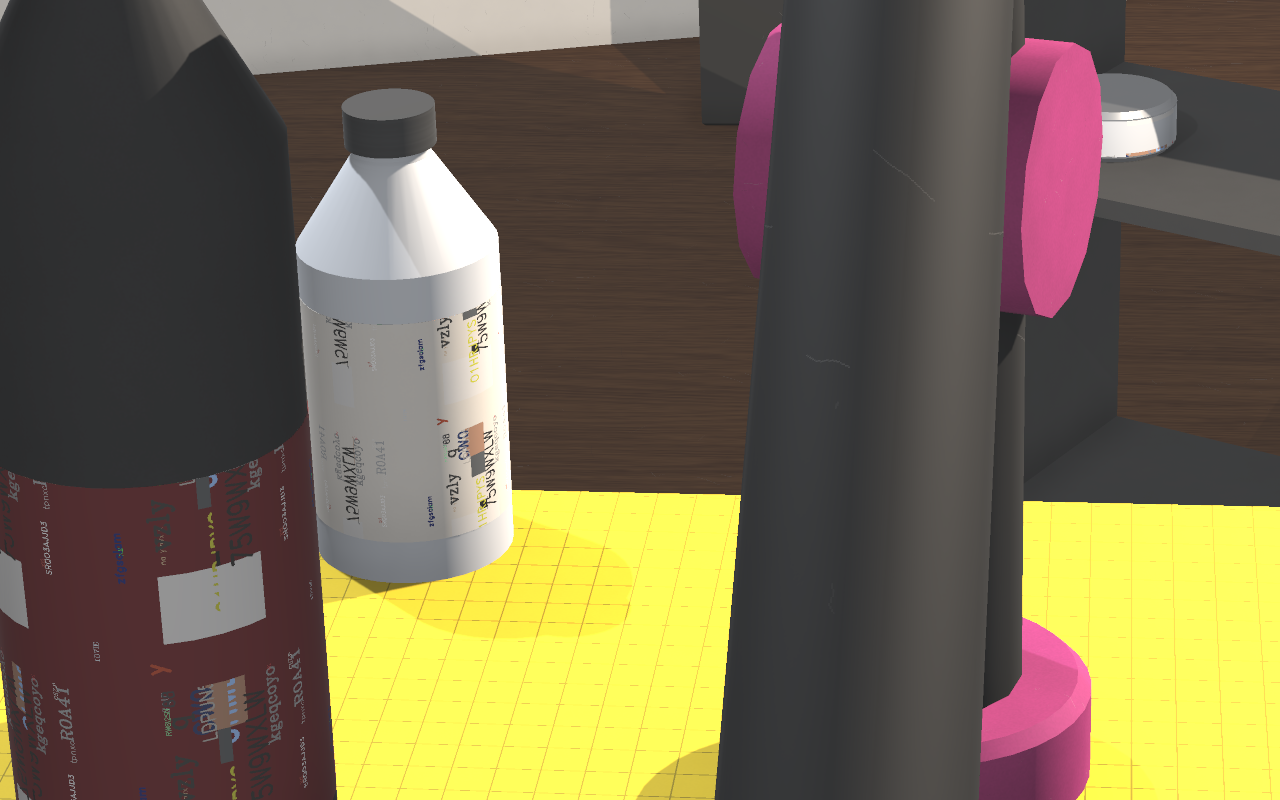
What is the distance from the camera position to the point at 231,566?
0.98 m

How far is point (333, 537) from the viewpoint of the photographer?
4.127ft

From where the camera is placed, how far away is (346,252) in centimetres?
121.2

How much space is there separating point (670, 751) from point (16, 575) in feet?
0.79

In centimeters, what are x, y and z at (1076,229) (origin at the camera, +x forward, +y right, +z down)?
(105.1, 12.1, -4.7)

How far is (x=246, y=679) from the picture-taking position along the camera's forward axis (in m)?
0.99

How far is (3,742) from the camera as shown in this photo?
1.16m

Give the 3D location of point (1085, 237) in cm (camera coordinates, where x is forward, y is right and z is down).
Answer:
(106.0, 12.5, -4.6)

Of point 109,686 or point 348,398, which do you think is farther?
point 348,398

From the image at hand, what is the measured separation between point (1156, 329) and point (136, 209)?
2.81 m

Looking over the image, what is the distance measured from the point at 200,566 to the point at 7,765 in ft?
0.66

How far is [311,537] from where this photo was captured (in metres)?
1.01

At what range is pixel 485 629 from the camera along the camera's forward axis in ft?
4.00

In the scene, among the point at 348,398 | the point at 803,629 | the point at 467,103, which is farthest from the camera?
the point at 467,103

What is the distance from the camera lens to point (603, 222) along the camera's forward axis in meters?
3.98

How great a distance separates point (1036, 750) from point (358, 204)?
293mm

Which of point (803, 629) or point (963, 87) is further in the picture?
point (963, 87)
